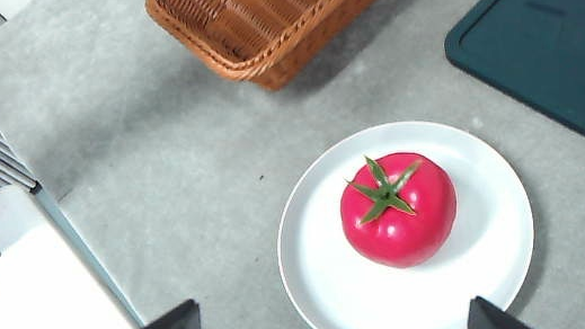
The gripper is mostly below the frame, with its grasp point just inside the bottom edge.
[request] Which way, and how far, should the hand shift sideways to be centered on the tomato (cm)? Round it. Don't use digits.
[reply] four centimetres right
[request] how far from the white plate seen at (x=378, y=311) are the gripper tips right now
Give it in cm. Round it. Don't use digits.
[reply] twenty-five centimetres
[request] Along the approach axis only, how far from the fingertips to the tomato (cm)? Round it. Don't use digits.
[reply] twenty centimetres
